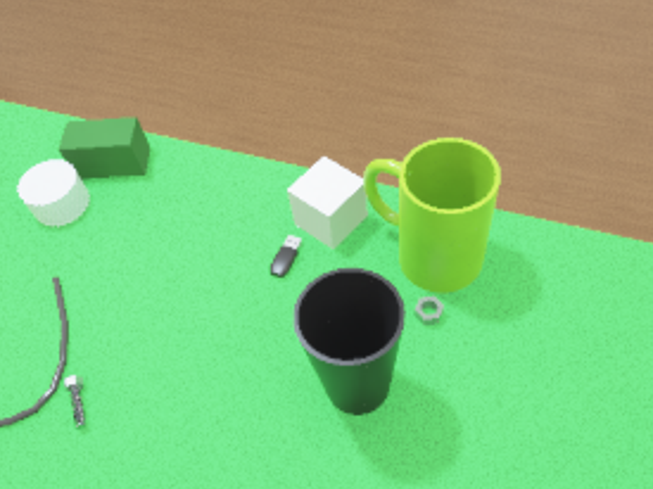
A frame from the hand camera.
The image puts the mug located at x=430, y=233 at a depth of 17.3 inches.
Measured from the camera, the nut located at x=428, y=305 is 19.2 inches away.
The spot at pixel x=233, y=385 has a depth from the camera of 18.3 inches.
From the lens, the spot at pixel x=447, y=324 is about 18.9 inches away.
The distance from the camera to the cup located at x=352, y=331 comes out to 17.3 inches.
As the crow flies, the mug located at x=430, y=233 to the nut located at x=428, y=305 is 2.8 inches.
